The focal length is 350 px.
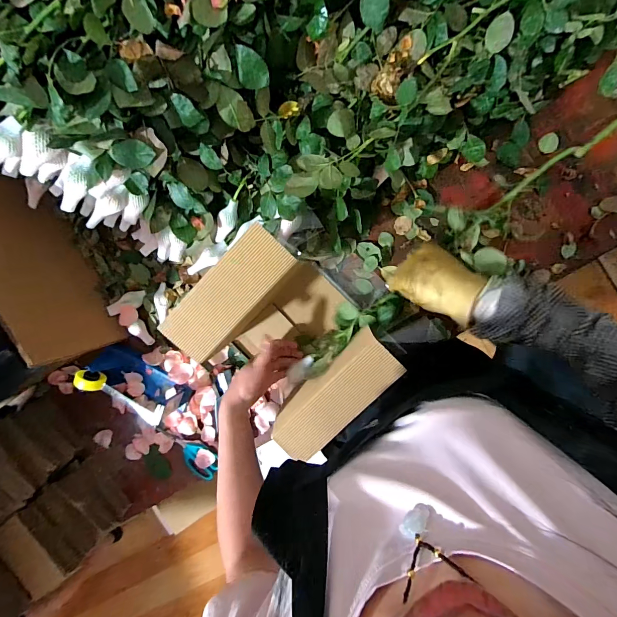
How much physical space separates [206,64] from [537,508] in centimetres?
54.2

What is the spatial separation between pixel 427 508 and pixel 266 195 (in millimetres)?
475

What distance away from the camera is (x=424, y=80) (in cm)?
48.1

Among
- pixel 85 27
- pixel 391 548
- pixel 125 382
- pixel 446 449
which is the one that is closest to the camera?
pixel 391 548

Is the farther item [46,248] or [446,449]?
[46,248]

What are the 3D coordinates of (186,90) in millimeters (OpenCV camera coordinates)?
(-153, -274, 437)

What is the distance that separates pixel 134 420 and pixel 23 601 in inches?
12.68

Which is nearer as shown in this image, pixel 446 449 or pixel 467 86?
pixel 446 449

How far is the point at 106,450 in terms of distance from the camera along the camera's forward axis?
765 millimetres

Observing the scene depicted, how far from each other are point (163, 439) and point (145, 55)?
681 millimetres

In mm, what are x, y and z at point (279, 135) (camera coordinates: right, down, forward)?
(-42, -252, 508)

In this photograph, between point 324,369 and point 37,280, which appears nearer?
point 324,369

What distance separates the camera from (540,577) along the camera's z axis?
0.174 m

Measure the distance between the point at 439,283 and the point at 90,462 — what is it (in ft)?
2.588

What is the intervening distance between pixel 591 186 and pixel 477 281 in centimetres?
33.9

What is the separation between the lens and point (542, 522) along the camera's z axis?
0.191 metres

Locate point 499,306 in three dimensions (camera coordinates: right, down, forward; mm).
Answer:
(235, -2, 427)

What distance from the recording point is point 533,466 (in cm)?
21.7

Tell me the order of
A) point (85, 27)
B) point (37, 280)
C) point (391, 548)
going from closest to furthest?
1. point (391, 548)
2. point (85, 27)
3. point (37, 280)

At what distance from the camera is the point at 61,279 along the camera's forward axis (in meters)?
0.670

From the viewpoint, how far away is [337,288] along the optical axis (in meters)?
0.647

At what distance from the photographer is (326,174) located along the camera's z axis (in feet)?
1.595

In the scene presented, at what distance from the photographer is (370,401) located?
498 mm
